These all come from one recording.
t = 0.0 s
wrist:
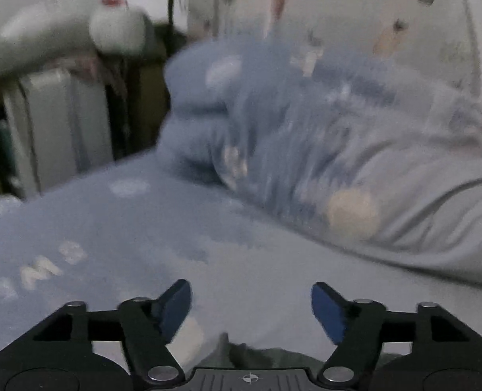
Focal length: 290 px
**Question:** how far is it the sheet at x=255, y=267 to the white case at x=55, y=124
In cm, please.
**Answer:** 79.8 cm

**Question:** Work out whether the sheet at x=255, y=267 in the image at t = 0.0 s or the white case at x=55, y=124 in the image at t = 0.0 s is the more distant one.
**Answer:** The white case

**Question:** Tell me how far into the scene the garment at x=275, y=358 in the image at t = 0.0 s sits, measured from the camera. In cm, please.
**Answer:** 25.2 cm

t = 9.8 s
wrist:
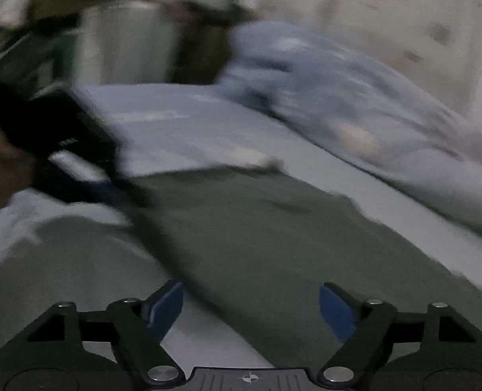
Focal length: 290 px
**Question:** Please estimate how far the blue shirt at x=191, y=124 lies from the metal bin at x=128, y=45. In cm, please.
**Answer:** 67.5 cm

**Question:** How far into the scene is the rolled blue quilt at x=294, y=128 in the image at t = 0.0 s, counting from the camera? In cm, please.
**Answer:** 47.9 cm

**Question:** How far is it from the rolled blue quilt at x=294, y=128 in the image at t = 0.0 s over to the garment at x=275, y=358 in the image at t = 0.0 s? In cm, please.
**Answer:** 35.3 cm

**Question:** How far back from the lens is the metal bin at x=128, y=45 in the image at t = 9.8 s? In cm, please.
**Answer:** 99.6 cm

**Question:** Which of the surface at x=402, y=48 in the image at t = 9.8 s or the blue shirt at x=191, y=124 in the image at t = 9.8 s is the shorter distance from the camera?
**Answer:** The blue shirt at x=191, y=124 in the image at t = 9.8 s

